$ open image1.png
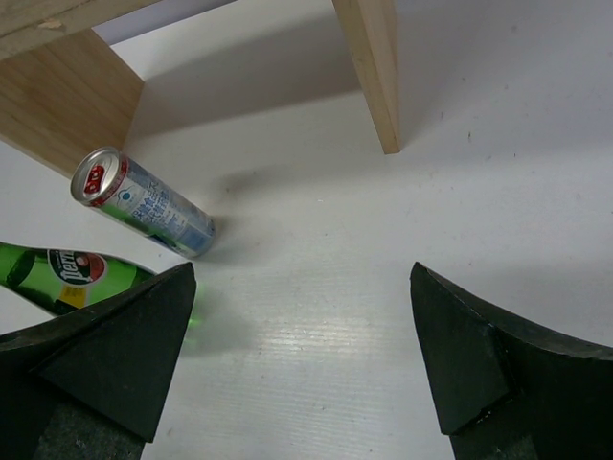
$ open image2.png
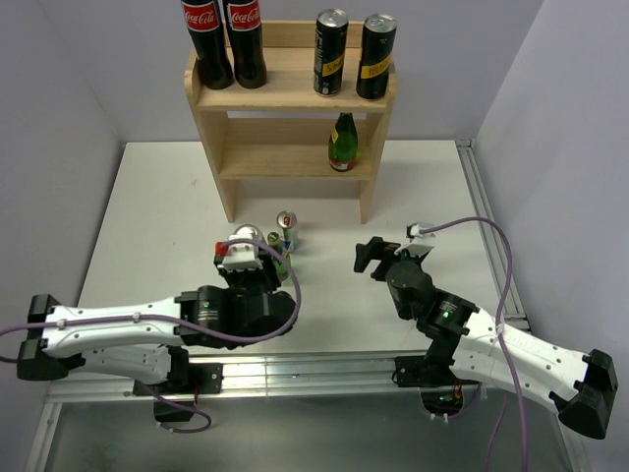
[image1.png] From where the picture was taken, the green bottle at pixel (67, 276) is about 0.27 m away.
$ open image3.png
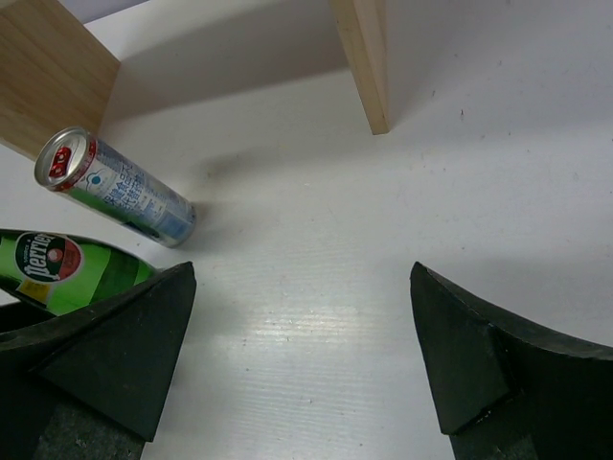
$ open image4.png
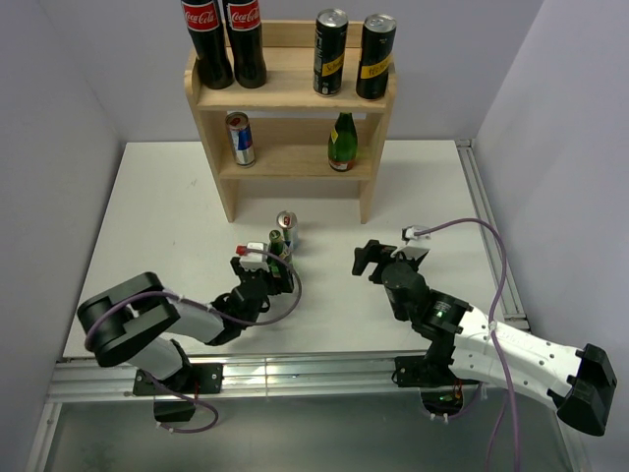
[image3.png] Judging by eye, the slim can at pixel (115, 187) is 0.29 m from the camera.
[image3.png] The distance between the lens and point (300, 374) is 0.29 m.
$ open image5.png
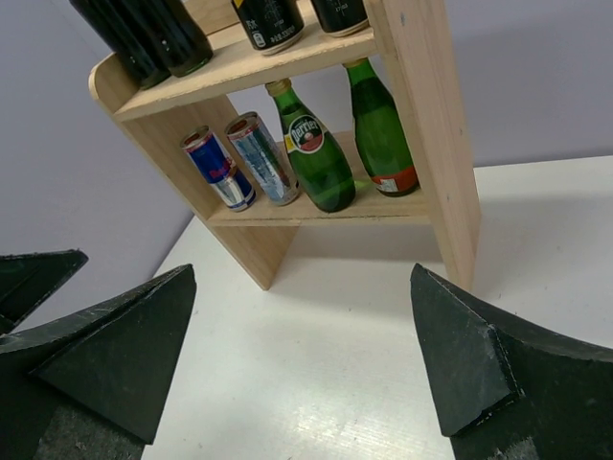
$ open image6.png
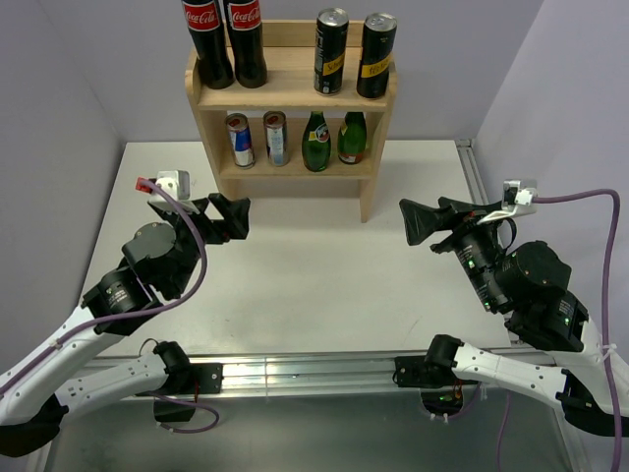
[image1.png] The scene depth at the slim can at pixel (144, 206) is 0.32 m.
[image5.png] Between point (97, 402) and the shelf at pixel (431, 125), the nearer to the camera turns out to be point (97, 402).
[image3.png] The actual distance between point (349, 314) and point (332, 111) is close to 0.20 m.
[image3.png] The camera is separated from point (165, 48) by 0.52 m.
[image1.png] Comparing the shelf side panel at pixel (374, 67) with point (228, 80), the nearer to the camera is the shelf side panel at pixel (374, 67).
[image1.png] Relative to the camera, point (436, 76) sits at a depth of 0.38 m.
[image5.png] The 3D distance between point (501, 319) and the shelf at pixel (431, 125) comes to 0.31 m.
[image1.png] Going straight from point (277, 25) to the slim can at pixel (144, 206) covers 0.34 m.
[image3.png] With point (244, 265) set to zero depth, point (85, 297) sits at -0.06 m.
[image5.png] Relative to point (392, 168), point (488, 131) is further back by 0.26 m.
